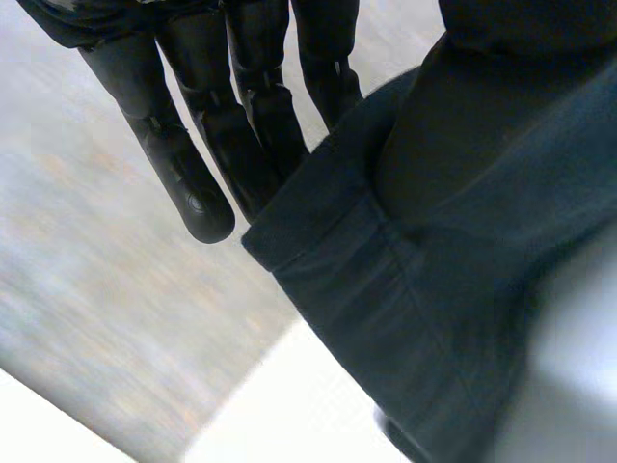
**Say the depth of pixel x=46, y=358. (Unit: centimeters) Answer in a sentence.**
Looking through the camera, pixel x=46, y=358 is about 56.1 cm away.

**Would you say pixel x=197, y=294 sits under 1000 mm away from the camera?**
Yes.

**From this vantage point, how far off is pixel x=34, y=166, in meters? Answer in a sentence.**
The distance from the camera to pixel x=34, y=166 is 0.547 m.

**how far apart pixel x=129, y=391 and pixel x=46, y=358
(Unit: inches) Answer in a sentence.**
The direct distance between pixel x=129, y=391 and pixel x=46, y=358 works out to 5.1 in.

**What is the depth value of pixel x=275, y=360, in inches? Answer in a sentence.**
Pixel x=275, y=360 sits 23.5 in from the camera.

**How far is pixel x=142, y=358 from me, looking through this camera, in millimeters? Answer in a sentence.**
Pixel x=142, y=358 has a depth from the camera of 587 mm.

